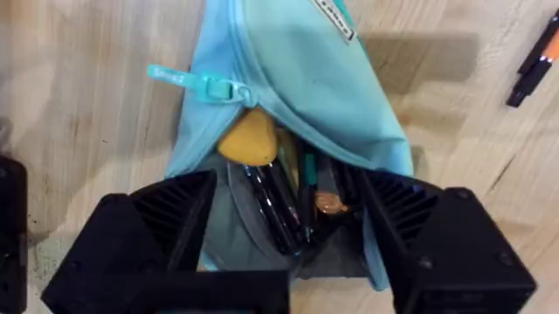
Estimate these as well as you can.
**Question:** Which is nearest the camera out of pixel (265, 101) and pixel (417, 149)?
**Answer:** Pixel (265, 101)

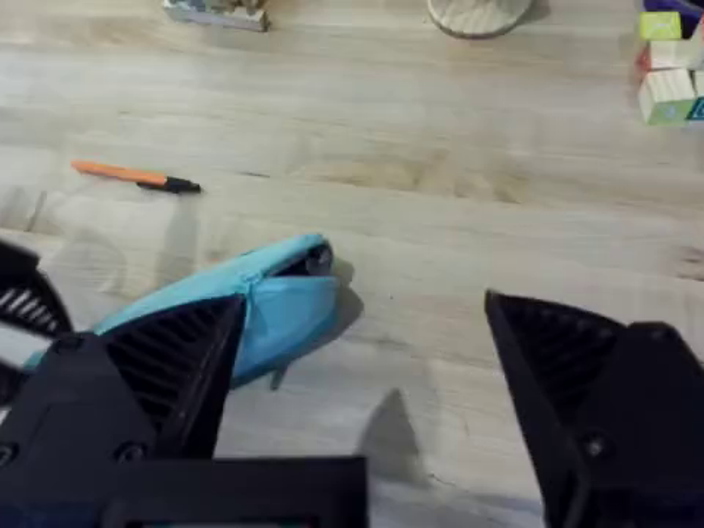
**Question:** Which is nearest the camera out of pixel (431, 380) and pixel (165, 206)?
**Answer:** Pixel (431, 380)

